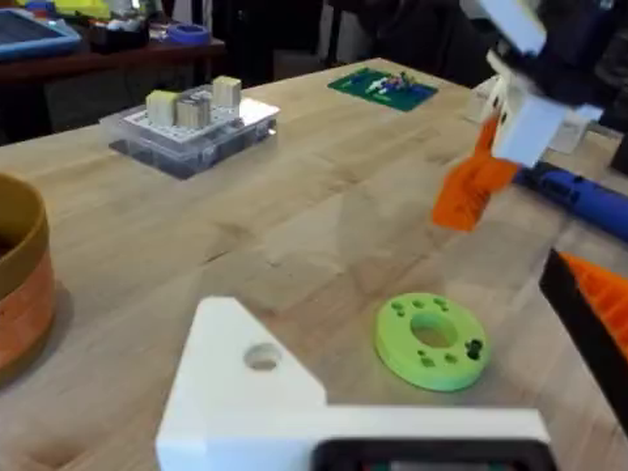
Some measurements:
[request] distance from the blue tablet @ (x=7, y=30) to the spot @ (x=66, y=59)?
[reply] ~118mm
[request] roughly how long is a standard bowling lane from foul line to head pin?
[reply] About 18 m (60 ft)
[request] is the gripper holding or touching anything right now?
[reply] It doesn't appear to be holding anything.
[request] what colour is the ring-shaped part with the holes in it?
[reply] Light green
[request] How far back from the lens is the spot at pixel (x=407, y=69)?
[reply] ~1026mm
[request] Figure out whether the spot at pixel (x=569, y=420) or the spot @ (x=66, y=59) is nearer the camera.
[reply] the spot at pixel (x=569, y=420)
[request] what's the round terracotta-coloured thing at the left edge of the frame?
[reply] It looks like a plant pot, partly cut off by the edge of the photo.
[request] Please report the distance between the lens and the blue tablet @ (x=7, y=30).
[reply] ~926mm
